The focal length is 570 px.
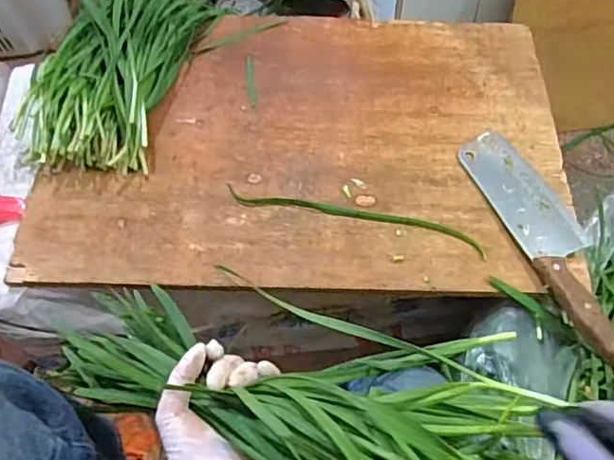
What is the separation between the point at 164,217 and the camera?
624 millimetres

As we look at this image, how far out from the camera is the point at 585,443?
0.30 metres

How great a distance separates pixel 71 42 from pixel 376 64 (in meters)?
0.37

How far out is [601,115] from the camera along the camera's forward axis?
100.5 cm

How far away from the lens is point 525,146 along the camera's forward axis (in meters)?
0.66

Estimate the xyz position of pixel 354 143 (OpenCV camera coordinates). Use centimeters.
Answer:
(5.7, -10.3, 66.9)

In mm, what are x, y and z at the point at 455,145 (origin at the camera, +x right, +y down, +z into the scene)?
(177, -101, 665)

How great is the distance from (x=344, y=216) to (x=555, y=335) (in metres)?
0.25

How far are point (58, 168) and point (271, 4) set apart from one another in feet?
2.07

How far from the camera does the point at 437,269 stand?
0.58 m

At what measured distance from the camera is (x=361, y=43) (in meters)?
0.75

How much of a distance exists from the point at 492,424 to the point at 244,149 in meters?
0.41

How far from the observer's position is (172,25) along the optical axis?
741 mm

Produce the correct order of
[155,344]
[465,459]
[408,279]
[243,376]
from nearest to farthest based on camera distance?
[465,459], [243,376], [155,344], [408,279]

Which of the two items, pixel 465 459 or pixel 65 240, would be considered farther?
pixel 65 240

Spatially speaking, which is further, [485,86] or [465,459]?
[485,86]

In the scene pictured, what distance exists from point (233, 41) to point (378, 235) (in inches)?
13.86

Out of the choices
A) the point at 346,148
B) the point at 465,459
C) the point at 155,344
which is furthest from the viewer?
the point at 346,148

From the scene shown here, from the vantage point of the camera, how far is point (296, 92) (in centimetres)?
70.9

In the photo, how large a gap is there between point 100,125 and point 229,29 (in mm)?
237

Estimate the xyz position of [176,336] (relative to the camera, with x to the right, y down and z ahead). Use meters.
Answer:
(-0.108, 0.088, 0.480)

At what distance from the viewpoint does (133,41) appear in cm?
69.1

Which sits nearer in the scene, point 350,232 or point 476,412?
point 476,412
